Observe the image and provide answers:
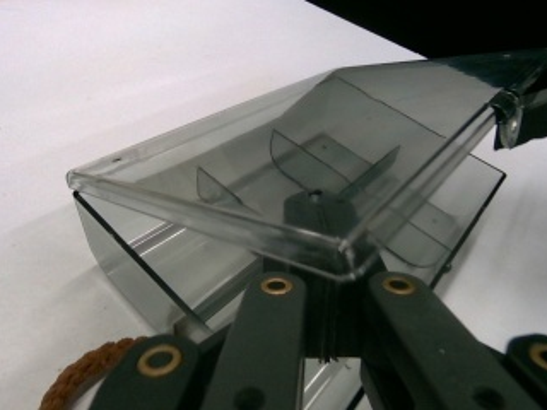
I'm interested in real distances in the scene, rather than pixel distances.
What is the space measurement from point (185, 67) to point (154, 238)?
0.183m

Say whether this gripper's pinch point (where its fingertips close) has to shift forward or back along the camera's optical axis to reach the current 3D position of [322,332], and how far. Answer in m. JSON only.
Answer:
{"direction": "back", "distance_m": 0.036}

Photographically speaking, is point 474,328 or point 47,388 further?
point 474,328

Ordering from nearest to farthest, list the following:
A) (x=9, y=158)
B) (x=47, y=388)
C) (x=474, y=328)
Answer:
(x=47, y=388), (x=474, y=328), (x=9, y=158)

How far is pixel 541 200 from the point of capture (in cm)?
26.7

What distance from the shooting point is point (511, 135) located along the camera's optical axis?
173 millimetres

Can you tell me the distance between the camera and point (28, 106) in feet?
0.782

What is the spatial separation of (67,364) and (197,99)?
0.655 feet

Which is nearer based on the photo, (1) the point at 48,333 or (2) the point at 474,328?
(1) the point at 48,333

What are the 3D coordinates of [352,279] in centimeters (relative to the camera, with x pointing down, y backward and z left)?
(1.5, -7.4, -1.6)

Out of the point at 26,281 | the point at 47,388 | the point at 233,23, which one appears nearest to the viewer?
the point at 47,388

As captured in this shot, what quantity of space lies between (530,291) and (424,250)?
0.062m

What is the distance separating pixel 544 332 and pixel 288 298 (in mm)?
188

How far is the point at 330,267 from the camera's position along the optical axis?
0.073 m

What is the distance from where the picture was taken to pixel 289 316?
6.2 cm

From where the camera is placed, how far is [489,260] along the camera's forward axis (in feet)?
0.710

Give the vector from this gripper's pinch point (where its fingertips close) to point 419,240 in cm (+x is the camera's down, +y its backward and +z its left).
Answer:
(1.3, -10.3, -7.5)

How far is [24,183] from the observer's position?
19.5 centimetres

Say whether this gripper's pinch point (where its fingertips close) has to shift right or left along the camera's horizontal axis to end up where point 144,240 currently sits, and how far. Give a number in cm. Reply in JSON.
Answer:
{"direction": "left", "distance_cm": 7.4}

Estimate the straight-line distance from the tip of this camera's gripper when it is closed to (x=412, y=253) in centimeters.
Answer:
11.8

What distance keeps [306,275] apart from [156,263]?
116mm

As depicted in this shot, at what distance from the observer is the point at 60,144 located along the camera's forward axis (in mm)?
220

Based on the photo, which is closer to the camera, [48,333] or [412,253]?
[48,333]

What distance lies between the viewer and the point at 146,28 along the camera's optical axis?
35.0 cm

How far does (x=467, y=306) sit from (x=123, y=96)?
257 mm

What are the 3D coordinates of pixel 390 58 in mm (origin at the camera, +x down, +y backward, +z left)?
(-162, -410, -130)

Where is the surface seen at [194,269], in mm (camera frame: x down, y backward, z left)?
(31, -177, 38)
